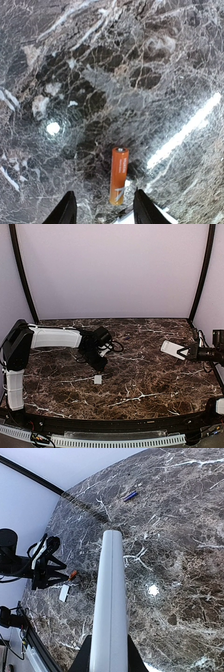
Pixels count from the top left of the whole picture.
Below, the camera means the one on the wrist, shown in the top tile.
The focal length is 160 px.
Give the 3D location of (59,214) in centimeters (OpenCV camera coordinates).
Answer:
(-2.4, 4.9, 6.3)

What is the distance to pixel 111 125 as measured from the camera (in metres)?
0.101

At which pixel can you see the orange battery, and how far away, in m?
[119,175], 0.099 m

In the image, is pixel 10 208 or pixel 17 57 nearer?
pixel 17 57

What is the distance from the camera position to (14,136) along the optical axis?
0.334 feet

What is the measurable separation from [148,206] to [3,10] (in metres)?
0.161

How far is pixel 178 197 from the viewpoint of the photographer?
0.112 m

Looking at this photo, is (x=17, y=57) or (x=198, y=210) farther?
(x=198, y=210)

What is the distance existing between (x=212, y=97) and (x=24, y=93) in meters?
0.130

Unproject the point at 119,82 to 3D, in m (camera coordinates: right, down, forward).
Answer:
(0.004, -0.018, 0.096)

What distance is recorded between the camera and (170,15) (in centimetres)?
8.9

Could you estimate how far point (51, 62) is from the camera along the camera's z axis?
9.4 centimetres

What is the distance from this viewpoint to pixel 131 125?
0.332 feet

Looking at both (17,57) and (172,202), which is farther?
(172,202)

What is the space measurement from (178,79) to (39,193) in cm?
13.5

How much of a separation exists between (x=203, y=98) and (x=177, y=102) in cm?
2.1

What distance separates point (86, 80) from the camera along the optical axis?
96 millimetres

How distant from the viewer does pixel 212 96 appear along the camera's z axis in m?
0.098
